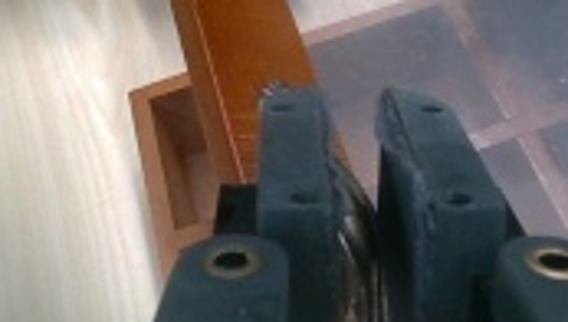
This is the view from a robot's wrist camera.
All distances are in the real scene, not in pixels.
Q: Report the point-to-point distance between pixel (60, 290) and pixel (284, 257).
A: Approx. 24.8 centimetres
Q: camera to pixel (293, 67) distance pls
A: Approx. 16.3 centimetres
Q: Pixel (438, 287) is how far from the camera?
A: Approx. 8.0 centimetres
Q: Tell me: pixel (18, 103) or pixel (284, 257), which is nearer the camera?
A: Pixel (284, 257)
Q: Who is nearer to the camera, pixel (300, 195) or pixel (60, 290)?
A: Pixel (300, 195)
Q: What's the length of the vector from pixel (293, 67) to pixel (438, 287)?
A: Approx. 9.2 centimetres
